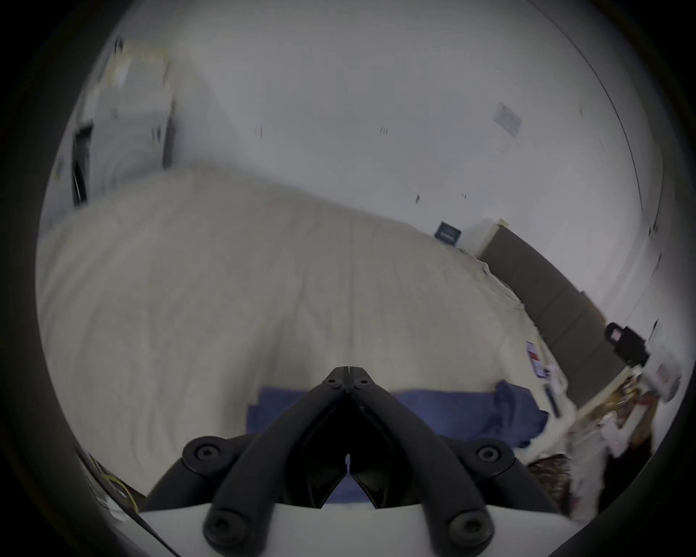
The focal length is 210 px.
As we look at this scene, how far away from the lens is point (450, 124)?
0.832 m

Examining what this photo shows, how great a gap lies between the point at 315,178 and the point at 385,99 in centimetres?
58.3

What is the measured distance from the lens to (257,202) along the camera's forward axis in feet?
2.177

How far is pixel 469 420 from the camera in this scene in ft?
0.912

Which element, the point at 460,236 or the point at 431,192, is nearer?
the point at 431,192

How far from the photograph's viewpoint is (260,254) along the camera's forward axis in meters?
0.438

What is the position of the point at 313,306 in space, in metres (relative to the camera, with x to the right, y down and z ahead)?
(-0.067, 0.052, 0.380)

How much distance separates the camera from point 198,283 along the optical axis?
1.012 ft

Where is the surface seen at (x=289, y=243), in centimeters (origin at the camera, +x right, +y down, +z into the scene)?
(-15.5, -9.4, 51.5)

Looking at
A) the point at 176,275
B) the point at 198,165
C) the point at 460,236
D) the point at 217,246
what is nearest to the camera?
the point at 176,275

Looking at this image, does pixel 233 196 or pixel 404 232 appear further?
pixel 404 232

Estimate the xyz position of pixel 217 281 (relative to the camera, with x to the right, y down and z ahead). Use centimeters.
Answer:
(-24.3, 0.4, 33.2)

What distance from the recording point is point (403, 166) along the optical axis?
995mm

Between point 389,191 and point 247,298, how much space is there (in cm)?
100.3

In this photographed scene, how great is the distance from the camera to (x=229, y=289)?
1.082 ft

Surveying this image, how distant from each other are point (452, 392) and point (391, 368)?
144 millimetres

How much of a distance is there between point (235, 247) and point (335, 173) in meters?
0.799

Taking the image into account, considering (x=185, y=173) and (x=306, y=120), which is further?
(x=306, y=120)

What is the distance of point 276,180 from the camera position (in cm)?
102.0

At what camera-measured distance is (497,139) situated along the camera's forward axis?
0.840 metres

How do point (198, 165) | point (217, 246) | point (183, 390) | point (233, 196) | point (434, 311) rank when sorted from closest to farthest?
point (183, 390), point (217, 246), point (434, 311), point (233, 196), point (198, 165)

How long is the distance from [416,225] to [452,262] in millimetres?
390

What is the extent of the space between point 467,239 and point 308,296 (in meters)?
1.273
